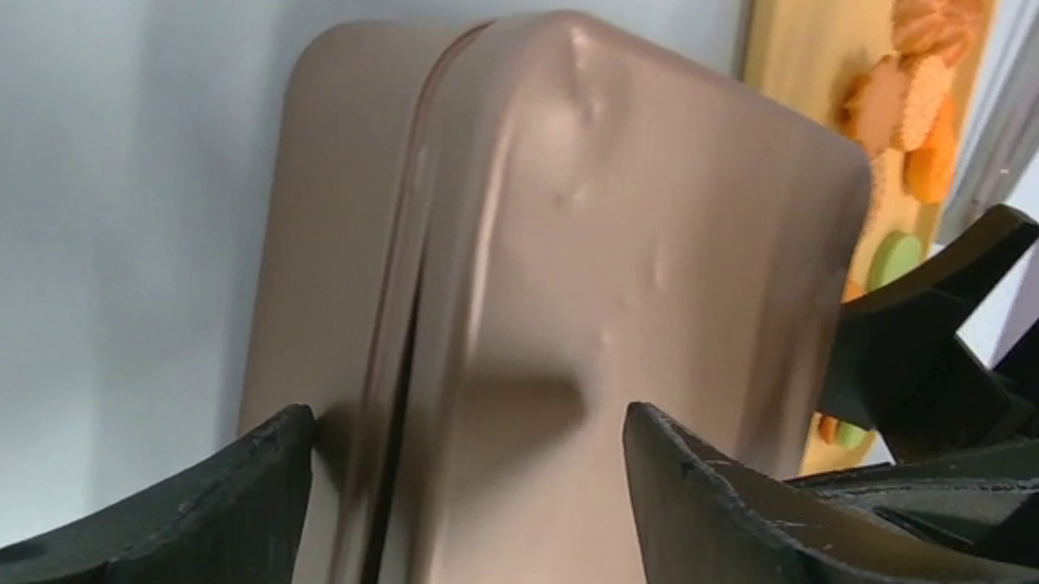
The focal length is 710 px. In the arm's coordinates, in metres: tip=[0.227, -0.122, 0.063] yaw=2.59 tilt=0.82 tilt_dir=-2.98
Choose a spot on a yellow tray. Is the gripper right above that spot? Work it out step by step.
Yellow tray: at (819, 30)
Where the gripper would land: (466, 419)
Offset right in the image ≈ 0.225 m
Offset up in the image ≈ 0.079 m
Image right, in the arm's axes = (cos(yaw), sin(yaw)) = (cos(2.59), sin(2.59)) = (-0.852, 0.524)
Image up, in the arm's axes = (-sin(yaw), cos(yaw)) = (-0.524, -0.852)
Move = offset right × image right + offset up × image up = 0.225 × (-0.852, 0.524) + 0.079 × (-0.524, -0.852) = (-0.233, 0.051) m
New position = tip + move = (0.227, -0.122) + (-0.233, 0.051) = (-0.006, -0.071) m
Length of the move = √((-0.233)² + 0.051²) = 0.239 m
Lined up (within 0.02 m)? 0.239 ≥ 0.02, so no
